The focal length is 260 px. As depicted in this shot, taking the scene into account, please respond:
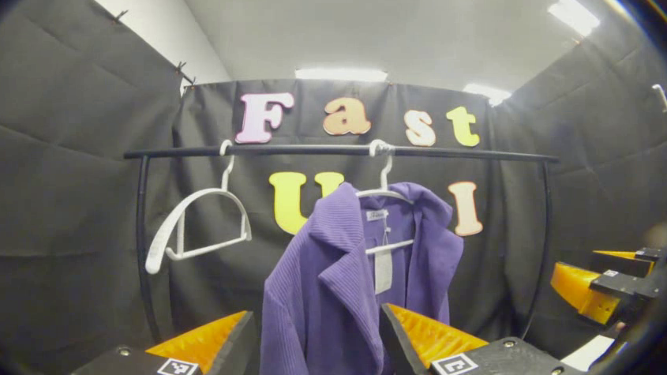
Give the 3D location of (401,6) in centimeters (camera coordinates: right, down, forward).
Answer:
(67.8, -185.2, 167.2)

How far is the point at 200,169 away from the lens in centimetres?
107.3

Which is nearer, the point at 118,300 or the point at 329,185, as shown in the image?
the point at 118,300

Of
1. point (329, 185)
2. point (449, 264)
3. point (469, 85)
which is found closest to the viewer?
point (449, 264)

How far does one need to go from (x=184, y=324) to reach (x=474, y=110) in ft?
6.783

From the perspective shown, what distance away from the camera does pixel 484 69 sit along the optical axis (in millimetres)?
2550

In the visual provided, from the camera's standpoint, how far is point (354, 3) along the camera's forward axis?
166.9 centimetres

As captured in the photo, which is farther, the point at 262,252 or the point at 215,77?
the point at 215,77

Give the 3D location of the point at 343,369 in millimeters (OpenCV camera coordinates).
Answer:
(22, 272, 251)

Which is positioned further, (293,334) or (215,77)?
(215,77)

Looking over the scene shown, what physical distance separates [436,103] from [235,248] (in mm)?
1394

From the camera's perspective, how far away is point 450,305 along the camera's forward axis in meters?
1.053

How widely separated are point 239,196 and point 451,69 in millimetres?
3139

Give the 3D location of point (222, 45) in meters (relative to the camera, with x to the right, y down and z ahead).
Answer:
(-1.184, -1.786, 2.163)

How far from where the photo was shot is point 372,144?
413 mm

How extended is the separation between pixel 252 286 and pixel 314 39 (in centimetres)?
262.4

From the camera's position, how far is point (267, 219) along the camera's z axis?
1063 mm

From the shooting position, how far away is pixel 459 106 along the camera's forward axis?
1.350m

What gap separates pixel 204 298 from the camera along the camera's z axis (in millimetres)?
896

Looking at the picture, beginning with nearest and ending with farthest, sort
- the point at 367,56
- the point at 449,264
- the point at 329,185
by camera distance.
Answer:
the point at 449,264
the point at 329,185
the point at 367,56

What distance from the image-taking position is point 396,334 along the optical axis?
0.106 m

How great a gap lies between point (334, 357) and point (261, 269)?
0.806 meters

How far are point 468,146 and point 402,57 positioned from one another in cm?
197.9
